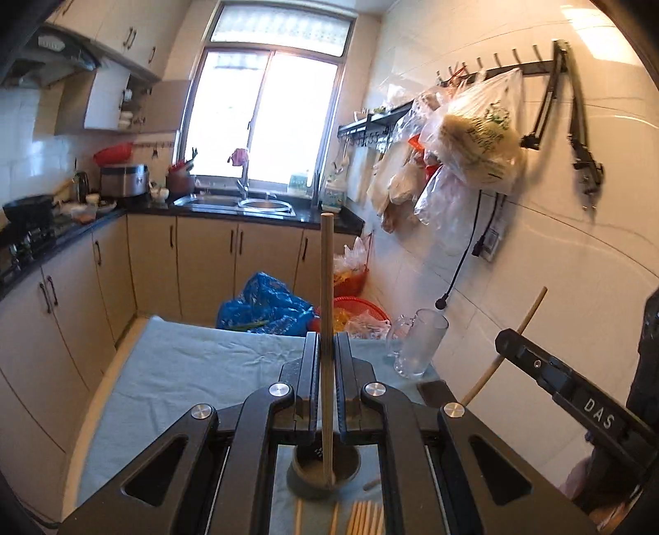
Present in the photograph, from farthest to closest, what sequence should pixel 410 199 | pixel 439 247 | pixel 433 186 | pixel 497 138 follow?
pixel 410 199 → pixel 439 247 → pixel 433 186 → pixel 497 138

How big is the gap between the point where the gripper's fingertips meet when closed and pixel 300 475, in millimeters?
214

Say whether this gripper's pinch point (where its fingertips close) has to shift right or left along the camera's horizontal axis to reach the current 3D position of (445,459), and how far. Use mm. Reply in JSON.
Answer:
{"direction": "right", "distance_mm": 33}

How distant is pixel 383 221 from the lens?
1056 millimetres

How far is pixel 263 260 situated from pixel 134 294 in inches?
37.50

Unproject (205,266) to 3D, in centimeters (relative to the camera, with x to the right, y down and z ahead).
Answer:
(-71.0, -4.8, 136.1)

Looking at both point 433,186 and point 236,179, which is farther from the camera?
point 236,179

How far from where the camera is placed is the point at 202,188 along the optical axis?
165.6 centimetres

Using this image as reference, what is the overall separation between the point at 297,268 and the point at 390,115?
980 millimetres

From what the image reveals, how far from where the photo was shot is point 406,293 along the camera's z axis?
0.966m

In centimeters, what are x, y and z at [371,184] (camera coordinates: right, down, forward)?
(21.9, -44.5, 119.1)

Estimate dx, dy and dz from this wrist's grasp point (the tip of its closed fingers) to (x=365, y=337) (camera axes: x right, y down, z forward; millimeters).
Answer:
(145, 205, 808)

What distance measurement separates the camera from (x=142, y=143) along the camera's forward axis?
1349 millimetres

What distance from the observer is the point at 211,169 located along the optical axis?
5.545 feet

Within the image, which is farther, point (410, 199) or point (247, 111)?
point (247, 111)

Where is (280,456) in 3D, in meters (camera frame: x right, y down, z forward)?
(-0.072, 0.279, 0.309)

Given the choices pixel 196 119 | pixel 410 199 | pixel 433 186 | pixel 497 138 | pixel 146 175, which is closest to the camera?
pixel 497 138

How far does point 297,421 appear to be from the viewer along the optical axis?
0.068 m

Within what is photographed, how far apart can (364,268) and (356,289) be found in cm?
12.4

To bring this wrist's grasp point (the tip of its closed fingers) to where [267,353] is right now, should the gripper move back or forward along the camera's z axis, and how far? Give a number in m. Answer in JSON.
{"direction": "forward", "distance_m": 0.389}

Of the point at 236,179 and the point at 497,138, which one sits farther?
the point at 236,179

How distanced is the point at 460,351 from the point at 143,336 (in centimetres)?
82.2

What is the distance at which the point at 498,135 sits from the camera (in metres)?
0.395

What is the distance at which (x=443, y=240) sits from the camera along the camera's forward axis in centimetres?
66.3

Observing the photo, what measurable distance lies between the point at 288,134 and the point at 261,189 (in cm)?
47.9

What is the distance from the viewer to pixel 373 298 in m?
1.240

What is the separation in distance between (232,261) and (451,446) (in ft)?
4.794
